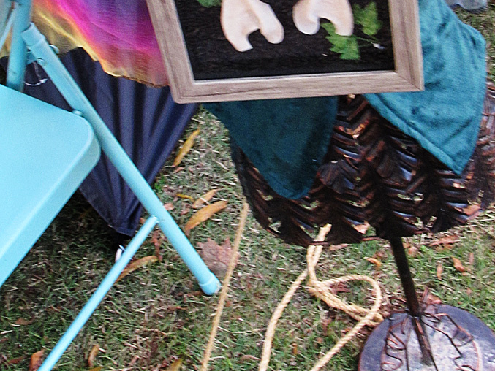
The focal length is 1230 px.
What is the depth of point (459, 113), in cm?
137.6
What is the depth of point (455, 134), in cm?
138.3
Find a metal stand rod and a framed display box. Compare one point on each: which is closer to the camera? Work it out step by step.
Metal stand rod: pixel (411, 299), depth ~ 174.6 cm
Framed display box: pixel (284, 3), depth ~ 117.2 cm
Compare the depths: 117.2 < 174.6
Closer to the camera: framed display box
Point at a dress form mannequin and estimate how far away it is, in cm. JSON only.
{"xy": [360, 134], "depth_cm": 135.2}
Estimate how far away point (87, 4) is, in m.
2.014
